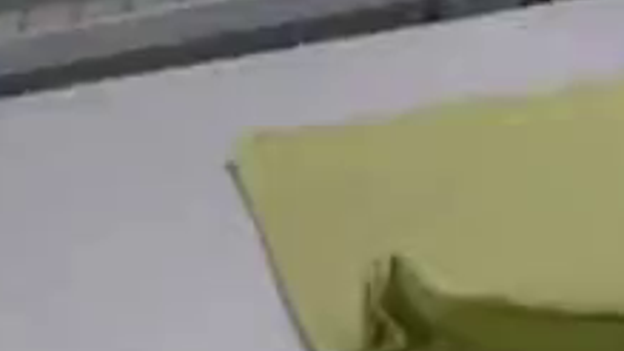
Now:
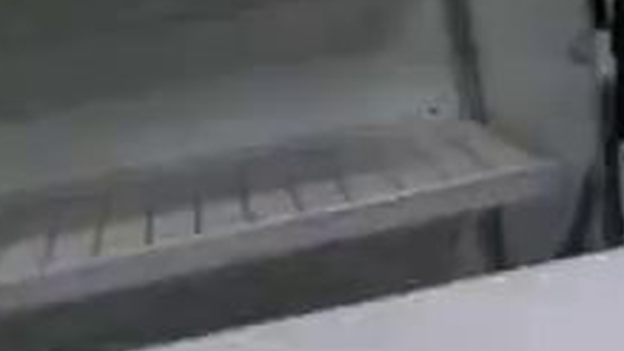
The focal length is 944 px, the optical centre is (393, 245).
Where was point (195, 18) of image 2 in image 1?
out of view
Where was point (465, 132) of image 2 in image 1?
out of view
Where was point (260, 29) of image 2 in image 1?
out of view
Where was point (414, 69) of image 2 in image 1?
out of view
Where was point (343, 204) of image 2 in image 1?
out of view
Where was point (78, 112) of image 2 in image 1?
out of view
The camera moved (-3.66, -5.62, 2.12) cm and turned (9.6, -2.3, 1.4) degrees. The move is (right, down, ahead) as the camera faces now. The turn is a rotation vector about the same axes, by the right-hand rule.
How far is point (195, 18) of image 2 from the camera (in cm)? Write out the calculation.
Match in image 1: out of view, so can't triangulate
Depth by eye ≈ 132.0 cm
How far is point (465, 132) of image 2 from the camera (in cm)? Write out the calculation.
Match in image 1: out of view, so can't triangulate
Depth by eye ≈ 130.6 cm
